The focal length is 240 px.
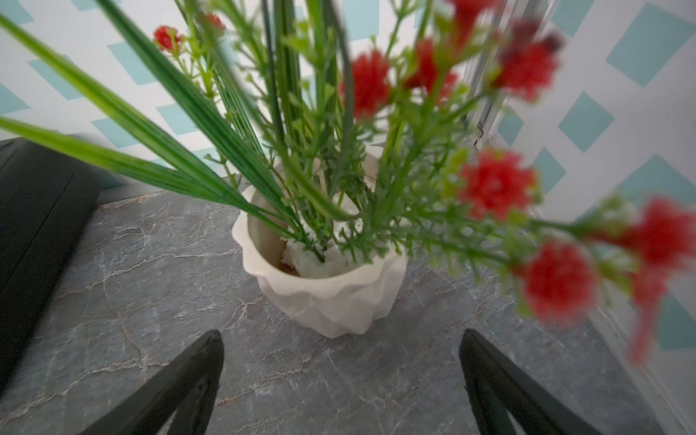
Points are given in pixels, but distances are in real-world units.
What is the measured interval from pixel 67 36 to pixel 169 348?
0.729ft

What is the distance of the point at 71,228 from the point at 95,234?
1.5 cm

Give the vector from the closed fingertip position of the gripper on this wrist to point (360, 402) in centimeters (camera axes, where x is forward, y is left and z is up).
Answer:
(4.3, -0.9, -5.0)

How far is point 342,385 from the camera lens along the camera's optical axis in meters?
0.143

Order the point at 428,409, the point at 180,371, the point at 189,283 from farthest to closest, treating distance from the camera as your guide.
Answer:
the point at 189,283, the point at 428,409, the point at 180,371

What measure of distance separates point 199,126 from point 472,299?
0.173 m

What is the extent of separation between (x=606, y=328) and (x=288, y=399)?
193mm

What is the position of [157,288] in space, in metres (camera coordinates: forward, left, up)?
(0.186, 0.142, -0.055)

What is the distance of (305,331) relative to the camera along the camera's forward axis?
0.525 feet

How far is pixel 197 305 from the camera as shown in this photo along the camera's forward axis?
0.577 feet

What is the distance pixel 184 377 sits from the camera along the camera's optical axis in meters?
0.074

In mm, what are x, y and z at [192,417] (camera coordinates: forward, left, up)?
(79, 49, -63)

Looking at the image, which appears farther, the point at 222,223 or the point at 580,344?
the point at 222,223

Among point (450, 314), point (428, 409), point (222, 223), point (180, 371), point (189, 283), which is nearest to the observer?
point (180, 371)

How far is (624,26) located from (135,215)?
1.258 feet

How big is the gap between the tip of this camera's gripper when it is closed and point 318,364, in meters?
0.067

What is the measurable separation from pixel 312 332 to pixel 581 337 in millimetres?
162

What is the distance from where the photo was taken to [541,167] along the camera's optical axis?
0.221 m

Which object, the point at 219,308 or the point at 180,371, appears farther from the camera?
the point at 219,308

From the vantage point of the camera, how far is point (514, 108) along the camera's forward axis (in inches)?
9.34

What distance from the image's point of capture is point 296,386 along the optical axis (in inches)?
5.70

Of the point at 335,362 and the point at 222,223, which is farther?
the point at 222,223

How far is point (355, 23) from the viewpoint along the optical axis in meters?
0.202

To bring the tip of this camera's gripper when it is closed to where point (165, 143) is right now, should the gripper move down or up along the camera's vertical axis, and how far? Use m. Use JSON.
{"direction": "up", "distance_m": 0.069}

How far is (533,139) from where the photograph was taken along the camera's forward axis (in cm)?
22.3

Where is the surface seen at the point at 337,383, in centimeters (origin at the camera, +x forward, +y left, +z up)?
(14.4, 0.3, -9.4)

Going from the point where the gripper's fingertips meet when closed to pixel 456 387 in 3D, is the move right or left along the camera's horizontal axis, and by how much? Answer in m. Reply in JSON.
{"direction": "right", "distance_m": 0.064}
